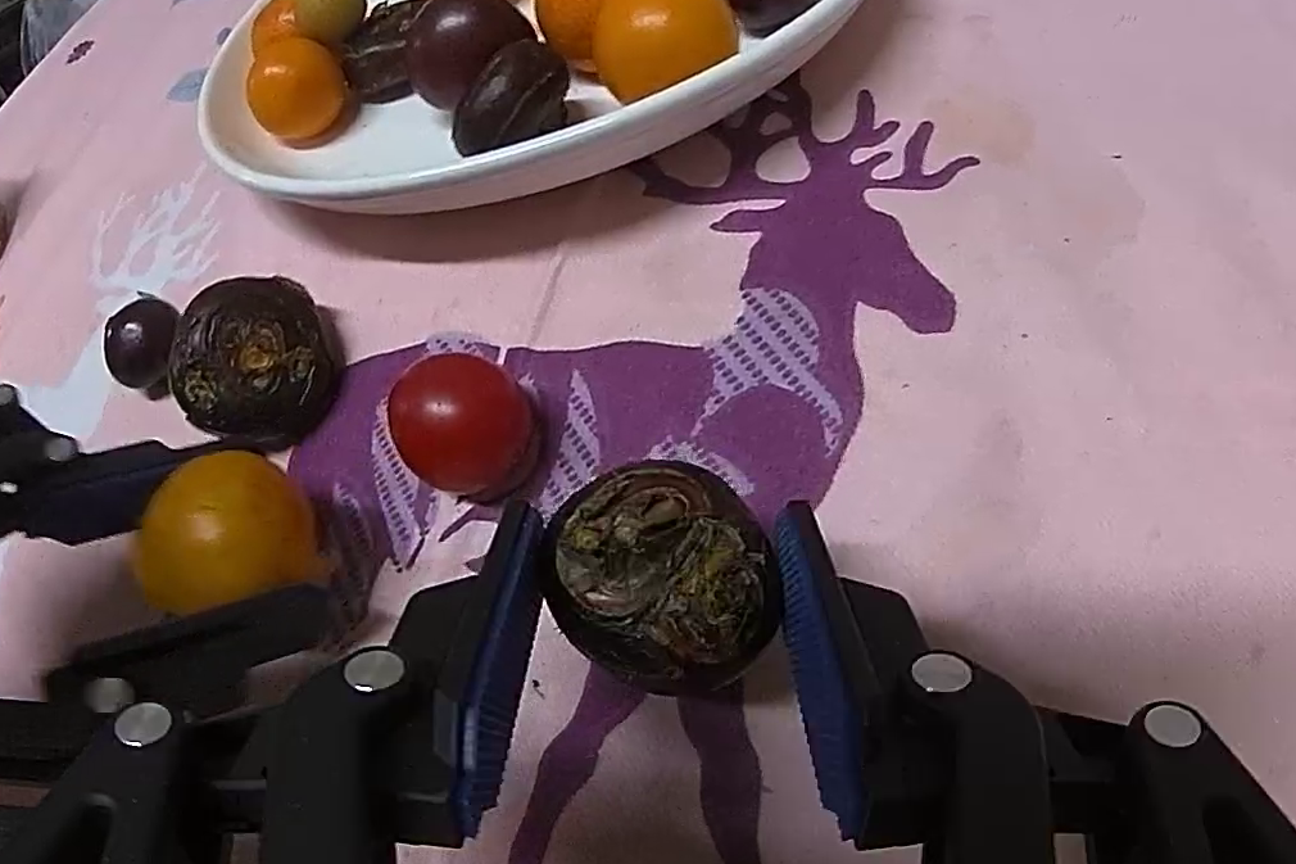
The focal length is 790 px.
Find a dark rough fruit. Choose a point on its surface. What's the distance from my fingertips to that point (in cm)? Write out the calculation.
Where the fingertips would meet: at (667, 542), depth: about 12.9 cm
Dark rough fruit: at (660, 577), depth: about 11.0 cm
Forward = object depth - fingertip depth = 11.0 - 12.9 = -1.9 cm
Right of the fingertips: about -0.1 cm
Down from the fingertips: about 0.0 cm
Distance = sqrt(forward^2 + right^2 + down^2) = sqrt((-1.9)^2 + (-0.1)^2 + 0.0^2) = 1.9 cm
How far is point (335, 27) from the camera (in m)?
0.241
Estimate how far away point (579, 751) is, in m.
0.131
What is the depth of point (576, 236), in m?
0.204
